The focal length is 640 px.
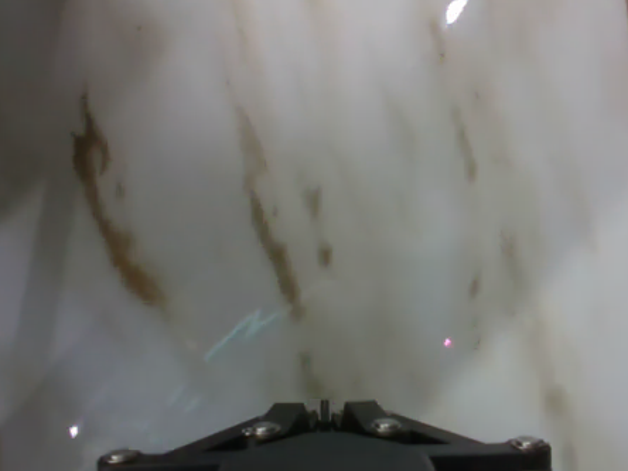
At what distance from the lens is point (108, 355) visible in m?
0.320

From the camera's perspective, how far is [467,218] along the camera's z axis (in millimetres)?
315

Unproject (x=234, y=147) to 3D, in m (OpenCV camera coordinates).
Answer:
(-0.040, -0.044, 0.321)

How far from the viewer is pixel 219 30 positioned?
32.3cm

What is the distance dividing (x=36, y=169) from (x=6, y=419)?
0.407 ft

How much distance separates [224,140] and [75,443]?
6.52 inches

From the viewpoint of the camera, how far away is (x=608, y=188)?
312 mm

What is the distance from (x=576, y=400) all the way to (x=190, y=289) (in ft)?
0.648

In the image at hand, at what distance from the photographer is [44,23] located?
32.7 cm

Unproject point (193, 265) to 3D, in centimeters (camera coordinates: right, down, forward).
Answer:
(-6.0, 1.5, 32.0)

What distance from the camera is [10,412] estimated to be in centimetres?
32.1

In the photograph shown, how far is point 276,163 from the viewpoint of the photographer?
320mm

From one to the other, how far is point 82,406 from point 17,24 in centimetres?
19.3

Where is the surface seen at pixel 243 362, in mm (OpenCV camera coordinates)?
(-35, 63, 317)

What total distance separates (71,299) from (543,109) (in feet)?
0.828

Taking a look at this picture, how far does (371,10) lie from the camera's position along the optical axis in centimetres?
32.0

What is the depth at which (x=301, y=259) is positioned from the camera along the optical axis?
0.318m

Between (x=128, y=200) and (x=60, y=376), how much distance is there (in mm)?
93
